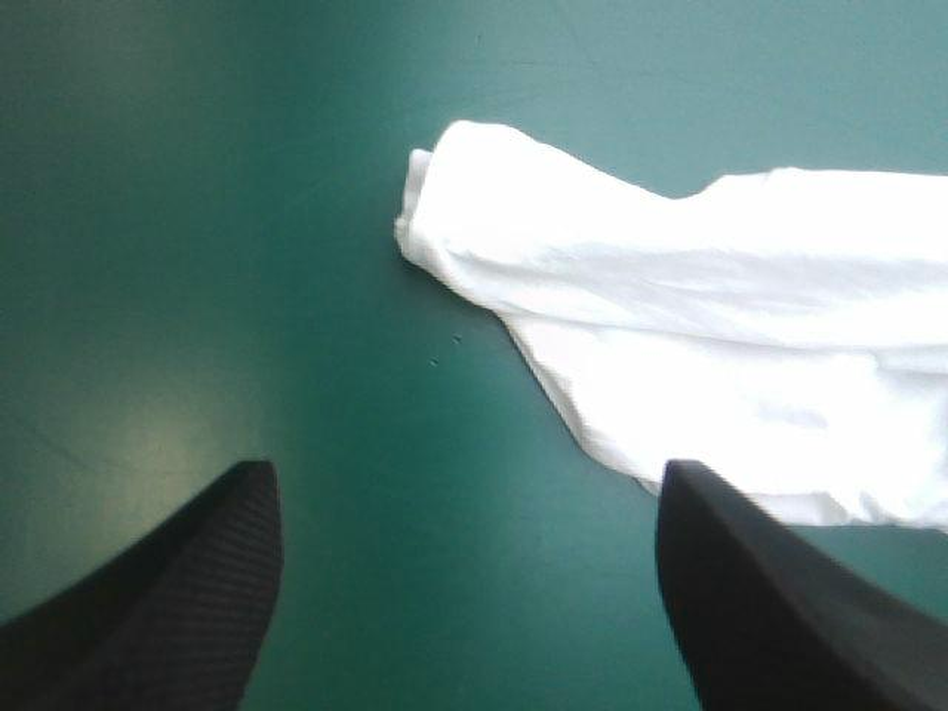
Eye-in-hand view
The arm's lateral step to align the jaws with the shirt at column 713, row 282 is 9.3 cm right.
Along the camera's viewing axis, the shirt is 28.0 cm out.
